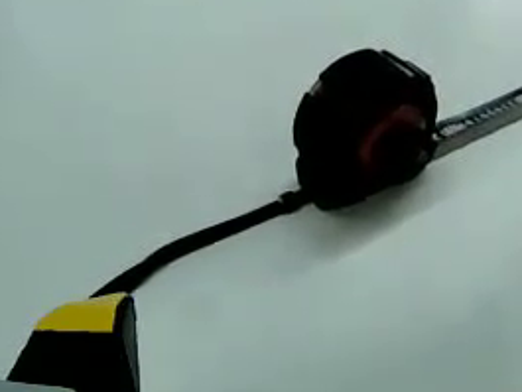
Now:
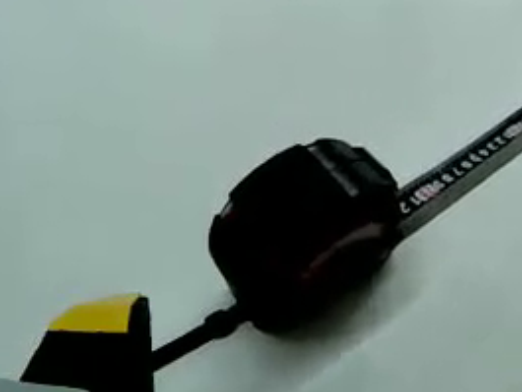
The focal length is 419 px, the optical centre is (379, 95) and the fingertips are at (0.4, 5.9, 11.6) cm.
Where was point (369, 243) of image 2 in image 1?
[414, 133]
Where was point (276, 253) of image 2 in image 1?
[342, 127]
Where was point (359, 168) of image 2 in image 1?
[411, 65]
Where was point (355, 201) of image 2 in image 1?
[410, 84]
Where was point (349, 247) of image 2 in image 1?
[401, 124]
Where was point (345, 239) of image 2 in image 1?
[400, 111]
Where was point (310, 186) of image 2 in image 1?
[373, 73]
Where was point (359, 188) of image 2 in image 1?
[414, 72]
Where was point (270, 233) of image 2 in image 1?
[338, 112]
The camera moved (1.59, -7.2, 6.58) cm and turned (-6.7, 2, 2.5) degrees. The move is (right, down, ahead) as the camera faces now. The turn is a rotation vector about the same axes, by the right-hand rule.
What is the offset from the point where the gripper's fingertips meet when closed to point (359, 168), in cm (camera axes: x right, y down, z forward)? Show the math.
Match in image 1: (411, 65)
Lens distortion: small
Corrected for the turn = (411, 65) rotated by (6.7, -2, -2.5) degrees = (394, 14)
Disparity in y = 14 - 168 = -154 px
Pixels from centre = 14 - 95 = -81 px
Depth = (focal length · move down - pixels from centre · move ahead) / disparity = (419 · (-7.2) - (-81) · 6.58) / (-154) = (-3016.8 - (-532.98)) / (-154) = -2483.82 / (-154) = 16.1 cm
Right of the camera = (x - centre x) · depth / focal length = (359 - 379) · 16.1 / 419 = -0.8 cm
Down from the camera = (y - centre y) · depth / focal length = (168 - 95) · 16.1 / 419 = 2.8 cm
Offset = (right, down, depth) - fingertips = (-0.8, 2.8, 16.1) - (0.4, 5.9, 11.6) = (-1.2, -3.1, 4.5) cm
Would closing now pinch that exact spot? no
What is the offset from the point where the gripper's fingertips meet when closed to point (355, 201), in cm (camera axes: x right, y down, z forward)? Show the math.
Match in image 1: (410, 84)
Lens distortion: small
Corrected for the turn = (410, 84) rotated by (6.7, -2, -2.5) degrees = (394, 34)
Disparity in y = 34 - 201 = -167 px
Pixels from centre = 34 - 95 = -61 px
Depth = (focal length · move down - pixels from centre · move ahead) / disparity = (419 · (-7.2) - (-61) · 6.58) / (-167) = (-3016.8 - (-401.38)) / (-167) = -2615.42 / (-167) = 15.7 cm
Right of the camera = (x - centre x) · depth / focal length = (355 - 379) · 15.7 / 419 = -0.9 cm
Down from the camera = (y - centre y) · depth / focal length = (201 - 95) · 15.7 / 419 = 4.0 cm
Offset = (right, down, depth) - fingertips = (-0.9, 4.0, 15.7) - (0.4, 5.9, 11.6) = (-1.3, -1.9, 4.1) cm
Would closing now pinch that exact spot? no
